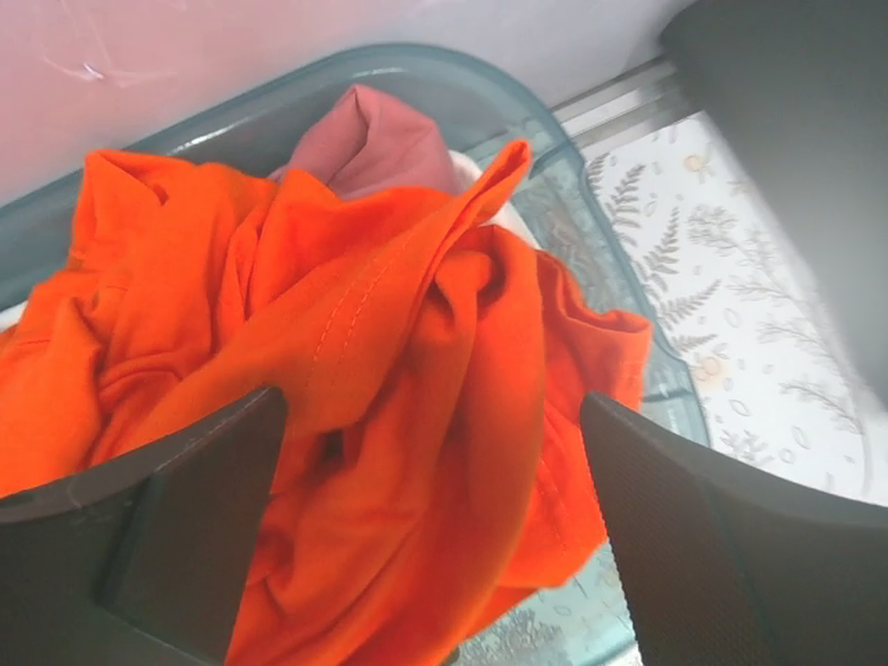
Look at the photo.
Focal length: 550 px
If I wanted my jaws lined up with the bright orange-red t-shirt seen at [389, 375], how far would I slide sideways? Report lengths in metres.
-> 0.011m left
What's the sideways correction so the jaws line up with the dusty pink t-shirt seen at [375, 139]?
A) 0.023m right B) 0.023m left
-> B)
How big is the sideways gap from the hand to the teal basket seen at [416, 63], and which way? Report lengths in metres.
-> 0.006m left
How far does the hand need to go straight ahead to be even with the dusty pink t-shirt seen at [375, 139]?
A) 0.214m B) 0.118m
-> B)
